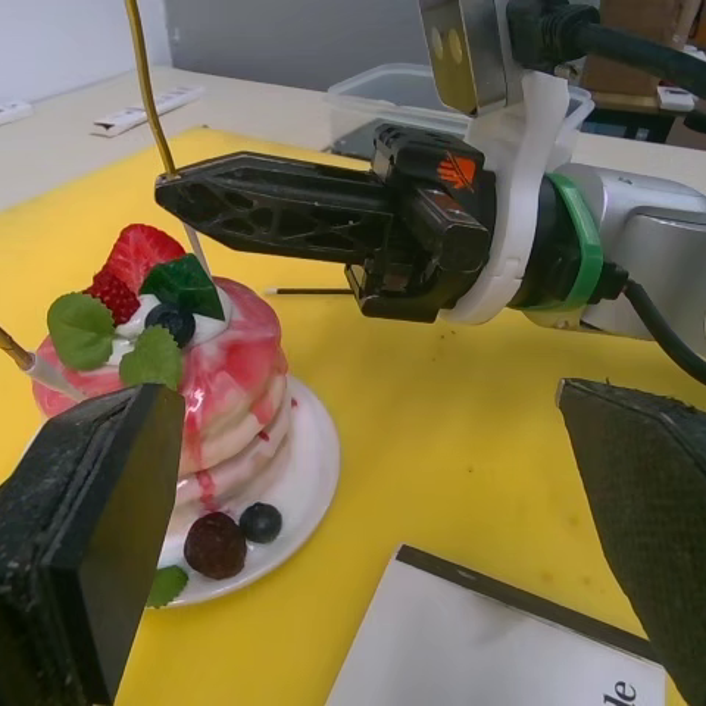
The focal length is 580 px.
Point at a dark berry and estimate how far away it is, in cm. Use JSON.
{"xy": [261, 522], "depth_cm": 19.9}
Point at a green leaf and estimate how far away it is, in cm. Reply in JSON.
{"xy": [80, 324], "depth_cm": 17.5}
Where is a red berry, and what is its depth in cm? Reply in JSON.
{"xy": [109, 290], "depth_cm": 17.9}
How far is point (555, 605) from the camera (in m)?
0.188
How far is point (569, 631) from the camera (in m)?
0.181
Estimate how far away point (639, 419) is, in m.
0.079
